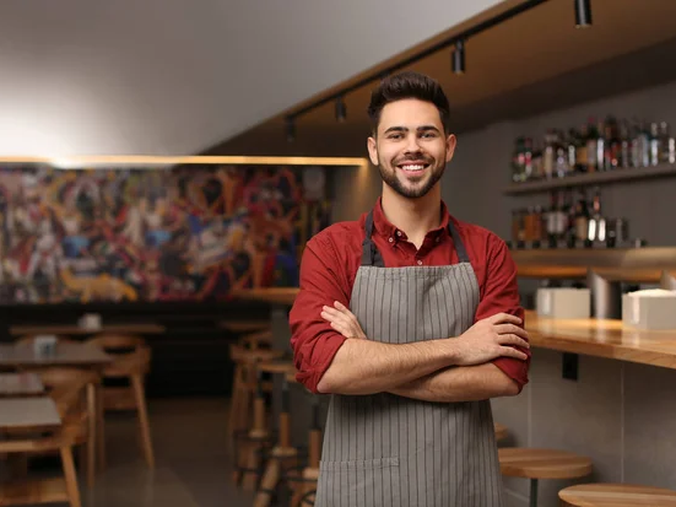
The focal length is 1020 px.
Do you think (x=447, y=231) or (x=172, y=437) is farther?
(x=172, y=437)

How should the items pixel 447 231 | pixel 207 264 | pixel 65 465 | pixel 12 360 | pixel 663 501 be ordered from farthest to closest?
1. pixel 207 264
2. pixel 12 360
3. pixel 65 465
4. pixel 663 501
5. pixel 447 231

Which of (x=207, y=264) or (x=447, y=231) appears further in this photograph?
(x=207, y=264)

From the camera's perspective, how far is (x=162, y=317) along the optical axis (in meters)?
10.9

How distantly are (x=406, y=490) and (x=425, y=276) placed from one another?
427 millimetres

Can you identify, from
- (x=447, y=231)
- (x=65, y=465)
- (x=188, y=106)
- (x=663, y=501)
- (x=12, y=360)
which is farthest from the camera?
(x=12, y=360)

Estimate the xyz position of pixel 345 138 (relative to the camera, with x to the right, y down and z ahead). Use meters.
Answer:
(0.05, -0.79, 6.94)

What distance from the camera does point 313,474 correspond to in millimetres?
4976

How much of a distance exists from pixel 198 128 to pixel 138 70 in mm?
495

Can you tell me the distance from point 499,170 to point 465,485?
18.6 feet

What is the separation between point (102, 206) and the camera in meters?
10.9

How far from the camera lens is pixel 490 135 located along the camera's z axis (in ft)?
25.1

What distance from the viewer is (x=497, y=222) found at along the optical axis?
7.63 m

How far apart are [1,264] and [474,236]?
9.22m

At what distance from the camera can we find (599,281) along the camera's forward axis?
435cm

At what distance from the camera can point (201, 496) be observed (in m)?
6.23

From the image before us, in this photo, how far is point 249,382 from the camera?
7864mm

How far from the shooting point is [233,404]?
27.0 ft

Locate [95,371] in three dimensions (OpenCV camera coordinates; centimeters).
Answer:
(-161, 78, 670)

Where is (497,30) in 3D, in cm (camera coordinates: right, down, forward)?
(67, -93, 425)

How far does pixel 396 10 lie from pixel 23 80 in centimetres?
189

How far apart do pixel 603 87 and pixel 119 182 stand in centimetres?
633

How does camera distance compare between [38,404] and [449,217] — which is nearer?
[449,217]
